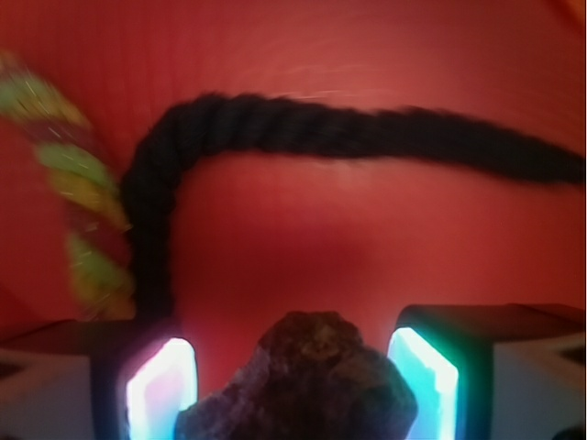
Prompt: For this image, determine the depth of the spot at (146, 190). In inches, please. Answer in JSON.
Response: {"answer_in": 4.1}

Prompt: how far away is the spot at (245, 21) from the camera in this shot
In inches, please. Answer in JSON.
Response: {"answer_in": 3.6}

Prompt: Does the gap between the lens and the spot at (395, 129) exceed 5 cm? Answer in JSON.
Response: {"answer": true}

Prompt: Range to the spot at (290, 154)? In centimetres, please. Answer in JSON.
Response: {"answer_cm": 10.5}

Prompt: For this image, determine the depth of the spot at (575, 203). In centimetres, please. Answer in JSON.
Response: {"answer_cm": 11.1}

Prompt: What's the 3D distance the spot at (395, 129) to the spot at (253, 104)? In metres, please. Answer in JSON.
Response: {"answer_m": 0.049}

